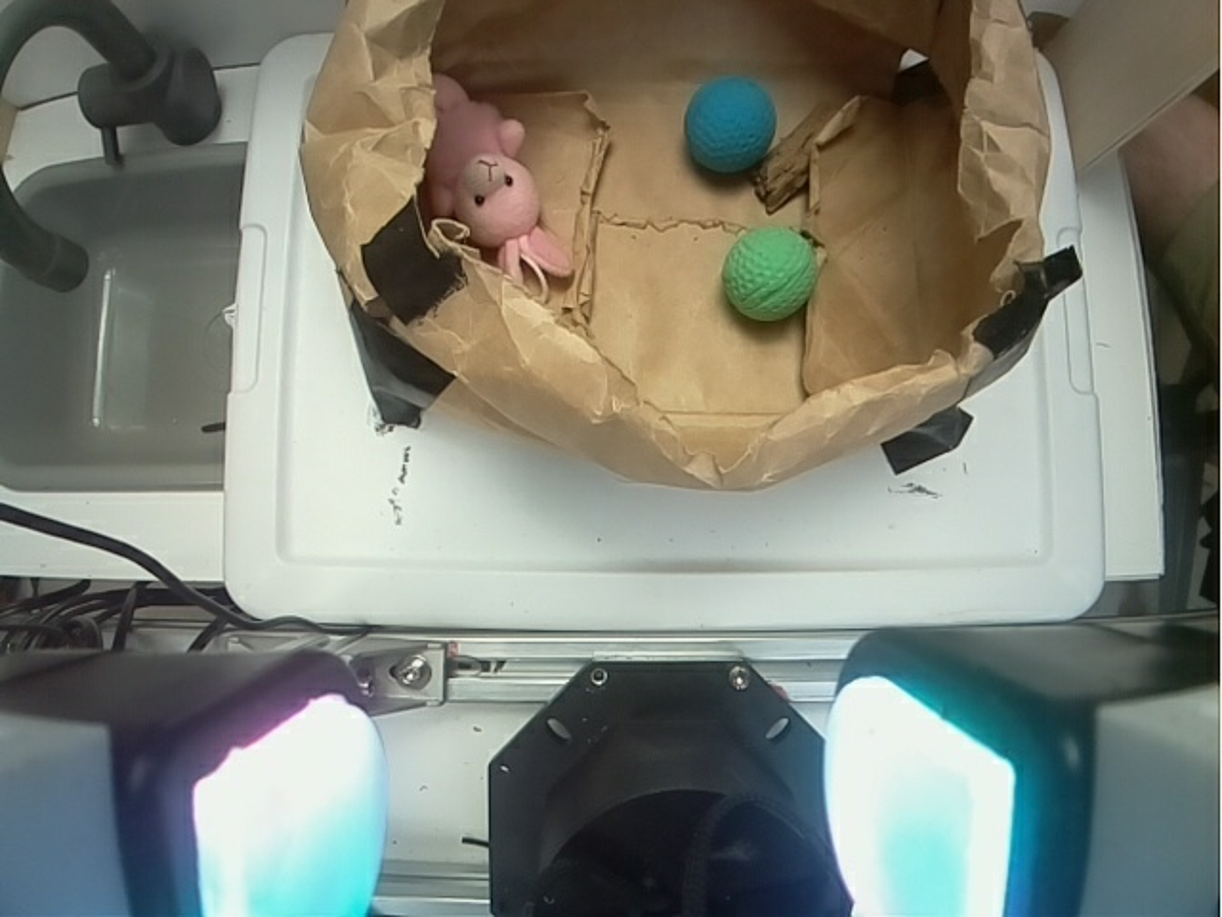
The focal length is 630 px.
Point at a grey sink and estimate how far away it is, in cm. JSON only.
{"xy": [115, 325], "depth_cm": 32.3}
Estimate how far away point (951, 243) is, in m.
0.285
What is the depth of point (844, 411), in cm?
16.8
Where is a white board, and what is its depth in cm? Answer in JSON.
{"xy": [631, 537], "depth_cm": 28.7}
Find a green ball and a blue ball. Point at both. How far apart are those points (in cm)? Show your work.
Green ball: pixel (774, 274), depth: about 26.2 cm
Blue ball: pixel (730, 125), depth: about 26.7 cm
Difference across the image: about 6.9 cm
Depth difference = 26.7 - 26.2 = 0.5 cm
Total distance = sqrt(difference across the image^2 + depth difference^2) = sqrt(6.9^2 + 0.5^2) = 6.9 cm
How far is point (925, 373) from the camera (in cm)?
17.1
